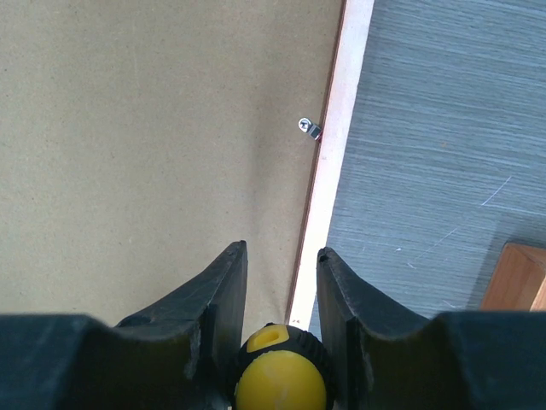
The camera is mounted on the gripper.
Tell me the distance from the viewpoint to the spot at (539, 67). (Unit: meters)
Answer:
Approximately 0.234 meters.
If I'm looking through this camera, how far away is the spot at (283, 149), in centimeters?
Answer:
Roughly 24.6 centimeters from the viewpoint.
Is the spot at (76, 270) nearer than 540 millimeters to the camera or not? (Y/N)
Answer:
Y
